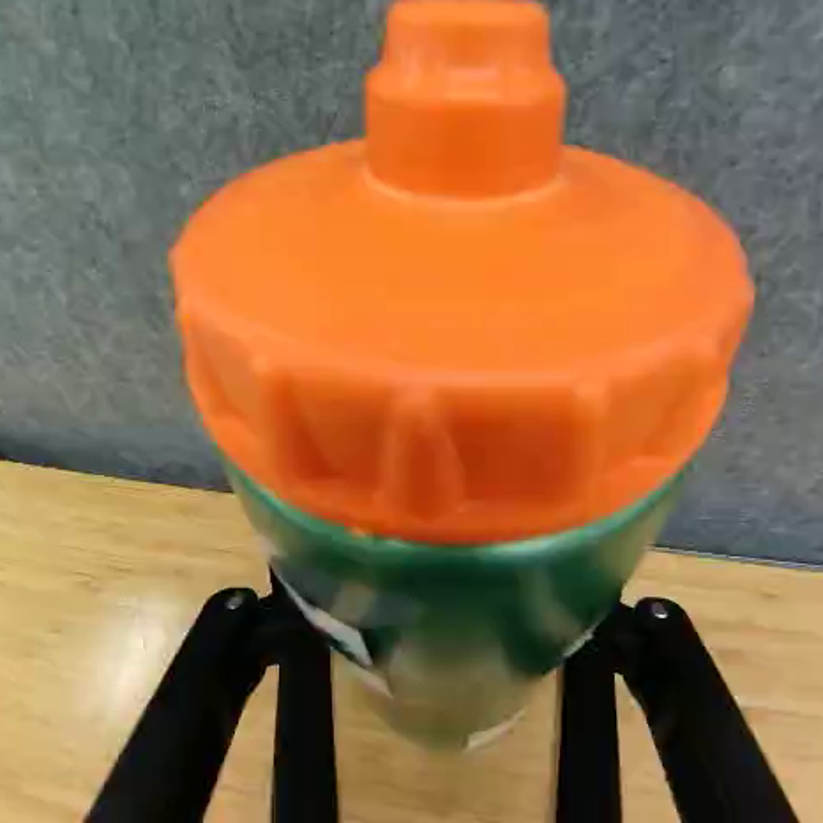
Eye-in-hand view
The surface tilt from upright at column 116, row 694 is 90°.
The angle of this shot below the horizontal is 47°.
